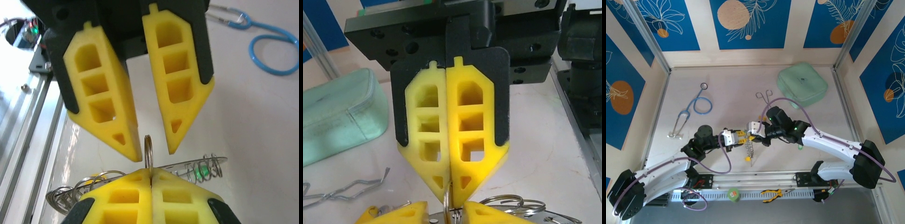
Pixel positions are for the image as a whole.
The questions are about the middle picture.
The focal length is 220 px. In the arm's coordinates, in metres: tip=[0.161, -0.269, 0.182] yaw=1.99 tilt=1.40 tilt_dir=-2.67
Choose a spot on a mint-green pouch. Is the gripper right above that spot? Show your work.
Mint-green pouch: pixel (324, 124)
Spot straight below the gripper: (445, 212)
Gap right in the image: about -0.274 m
Gap up in the image: about 0.303 m
Image right, in the arm's axes = (cos(yaw), sin(yaw)) = (cos(1.99), sin(1.99)) = (-0.407, 0.913)
Image up, in the arm's axes = (-sin(yaw), cos(yaw)) = (-0.913, -0.407)
Move = gap right * image right + gap up * image up = -0.274 * (-0.407, 0.913) + 0.303 * (-0.913, -0.407) = (-0.165, -0.373) m
Target = tip + move = (0.161, -0.269) + (-0.165, -0.373) = (-0.004, -0.642) m
Length of the move = sqrt((-0.165)^2 + (-0.373)^2) = 0.408 m
Lined up (within 0.02 m)? 0.408 >= 0.02, so no
